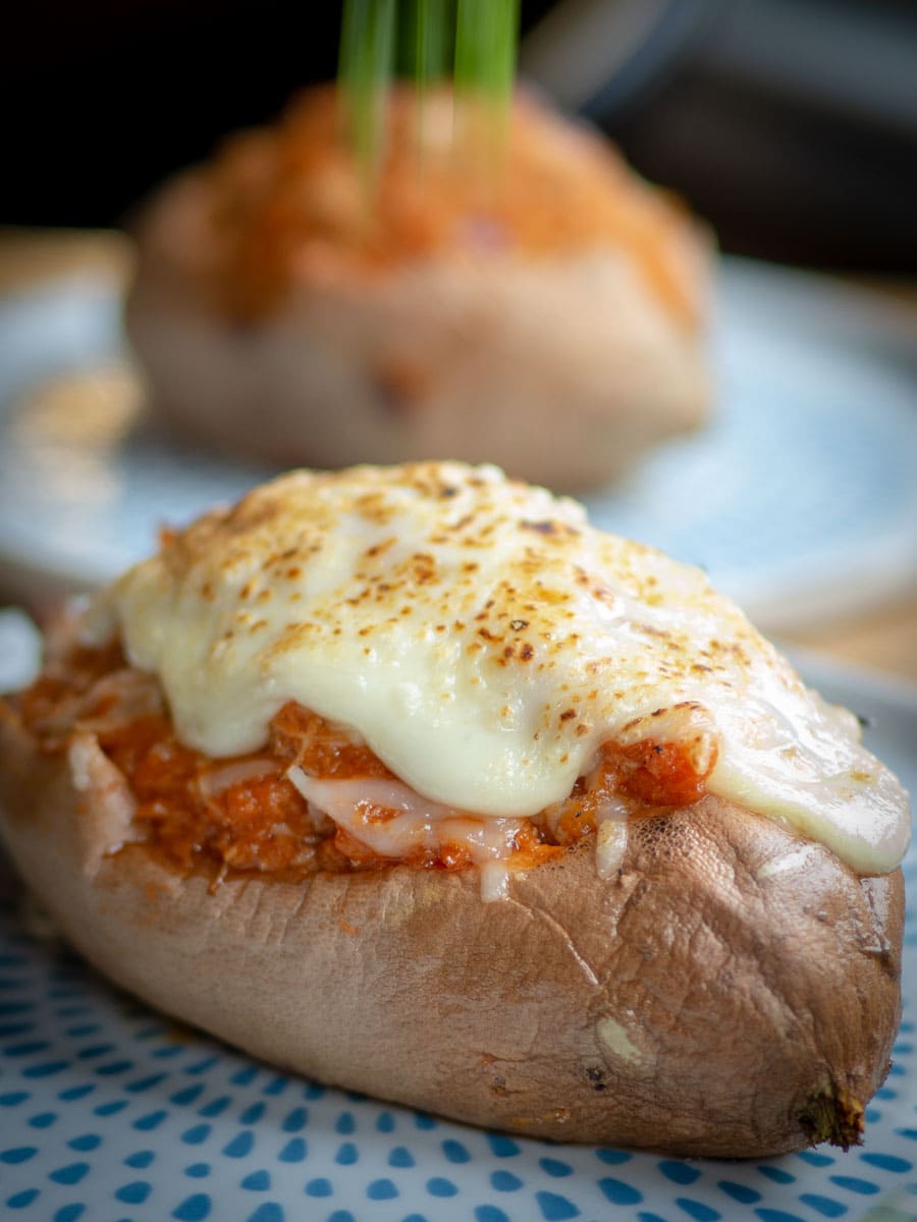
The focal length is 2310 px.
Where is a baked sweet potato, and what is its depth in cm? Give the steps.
Pixel: (424, 299)
Edges: (136, 280), (703, 319)
Span in pixels = √((703 - 136)² + (319 - 280)²) = 568 px
True span ≈ 11.0 cm
Depth = focal length × true span / span in pixels = 2310 × 11.0 / 568 = 44.7 cm
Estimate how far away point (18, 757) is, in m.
0.292
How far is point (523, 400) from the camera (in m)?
0.442
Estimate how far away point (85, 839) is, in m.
0.280
